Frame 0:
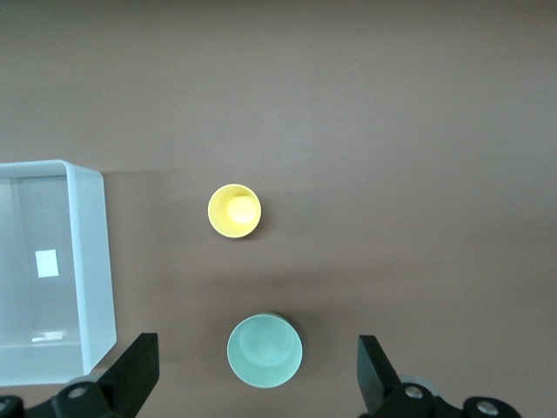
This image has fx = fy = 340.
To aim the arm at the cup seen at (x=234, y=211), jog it 6.8 centimeters left and 3.0 centimeters up.
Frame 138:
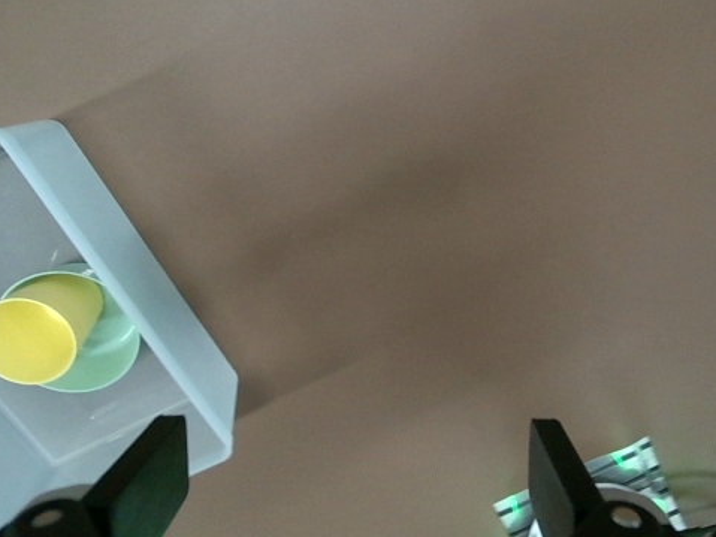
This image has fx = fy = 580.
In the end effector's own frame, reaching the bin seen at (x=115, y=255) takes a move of 20.7 centimeters left, 0.2 centimeters up and 27.9 centimeters forward.
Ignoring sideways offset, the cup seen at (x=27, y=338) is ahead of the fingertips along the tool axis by 25.5 centimeters.
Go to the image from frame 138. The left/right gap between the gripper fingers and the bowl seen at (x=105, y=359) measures 25.1 centimeters left.
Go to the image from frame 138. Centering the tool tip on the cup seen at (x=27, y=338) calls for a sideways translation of 26.4 centimeters left.
